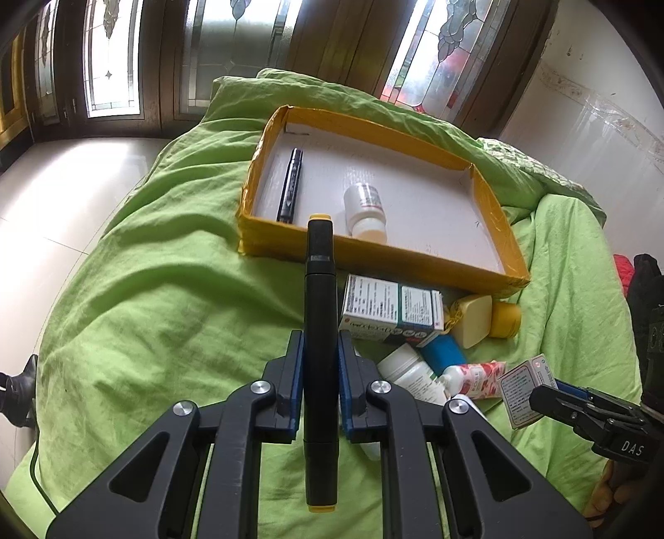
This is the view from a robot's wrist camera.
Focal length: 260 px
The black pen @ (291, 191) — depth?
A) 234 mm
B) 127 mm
A) 234 mm
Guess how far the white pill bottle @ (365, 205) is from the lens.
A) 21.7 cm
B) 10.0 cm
A) 21.7 cm
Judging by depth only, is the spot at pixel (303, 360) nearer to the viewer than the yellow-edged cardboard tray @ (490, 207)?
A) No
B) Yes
B) Yes
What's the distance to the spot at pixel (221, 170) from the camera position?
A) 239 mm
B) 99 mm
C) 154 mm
A) 239 mm
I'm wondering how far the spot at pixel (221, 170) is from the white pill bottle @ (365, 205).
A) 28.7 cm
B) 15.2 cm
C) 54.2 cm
B) 15.2 cm
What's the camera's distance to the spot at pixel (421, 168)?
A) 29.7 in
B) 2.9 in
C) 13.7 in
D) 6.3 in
C) 13.7 in
